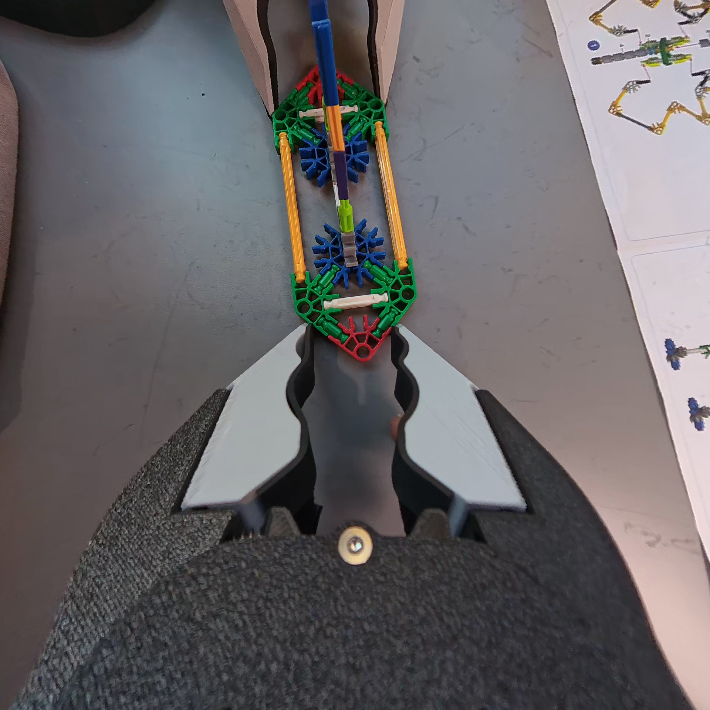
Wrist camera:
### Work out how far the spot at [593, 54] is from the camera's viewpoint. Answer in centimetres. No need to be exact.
18 centimetres.

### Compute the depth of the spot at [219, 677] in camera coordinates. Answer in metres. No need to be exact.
0.04 metres.

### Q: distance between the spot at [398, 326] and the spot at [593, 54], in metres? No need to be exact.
0.21 metres.

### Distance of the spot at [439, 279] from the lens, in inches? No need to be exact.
6 inches.

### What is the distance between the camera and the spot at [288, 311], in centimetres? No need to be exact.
16 centimetres.

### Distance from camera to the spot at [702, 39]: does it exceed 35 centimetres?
Nope.

